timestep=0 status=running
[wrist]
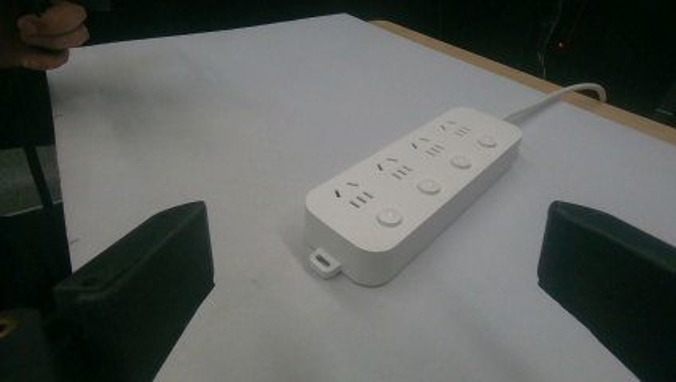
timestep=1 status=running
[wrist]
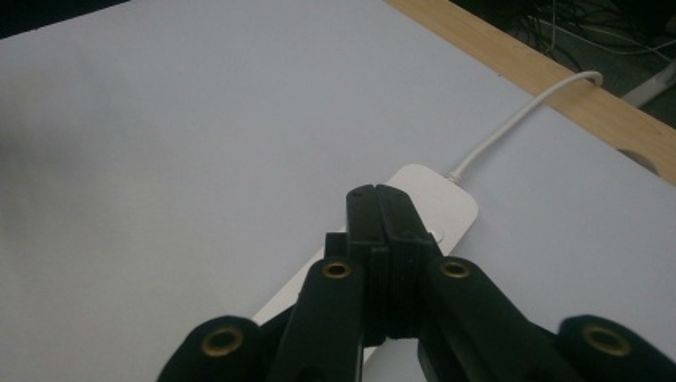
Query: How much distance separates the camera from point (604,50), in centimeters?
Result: 158.3 cm.
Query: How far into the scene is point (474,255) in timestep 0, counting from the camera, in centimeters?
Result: 22.6 cm.
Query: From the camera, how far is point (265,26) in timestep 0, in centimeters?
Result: 60.3 cm.
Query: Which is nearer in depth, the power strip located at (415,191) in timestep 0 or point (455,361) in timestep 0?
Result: Point (455,361) in timestep 0.
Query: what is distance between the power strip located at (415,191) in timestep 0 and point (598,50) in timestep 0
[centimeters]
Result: 197.5 cm.
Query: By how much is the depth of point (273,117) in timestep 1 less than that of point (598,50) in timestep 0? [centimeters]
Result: 130.3 cm.
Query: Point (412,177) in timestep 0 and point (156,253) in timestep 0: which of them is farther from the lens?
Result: Point (412,177) in timestep 0.
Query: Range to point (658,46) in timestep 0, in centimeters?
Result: 149.6 cm.
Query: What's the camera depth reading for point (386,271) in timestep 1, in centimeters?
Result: 7.6 cm.
